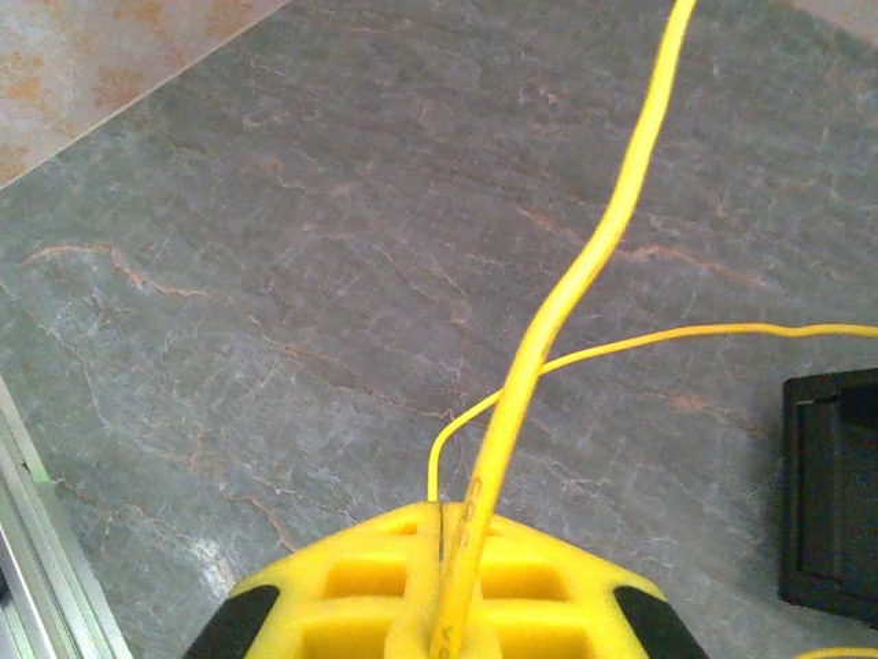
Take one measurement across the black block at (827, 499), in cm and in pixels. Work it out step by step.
Physical size ≈ 11.9 cm
Endpoints: (827, 374), (827, 613)
Apparent size = 613 − 374 = 239 px
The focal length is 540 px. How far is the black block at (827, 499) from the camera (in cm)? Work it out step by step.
Distance from the camera = focal length × physical size / apparent size = 540 × 11.9 / 239 = 26.9 cm
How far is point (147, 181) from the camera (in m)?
0.477
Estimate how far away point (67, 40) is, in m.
0.517
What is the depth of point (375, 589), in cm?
7.3
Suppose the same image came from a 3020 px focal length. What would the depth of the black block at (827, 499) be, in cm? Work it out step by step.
Distance from the camera = focal length × physical size / apparent size = 3020 × 11.9 / 239 = 150.4 cm
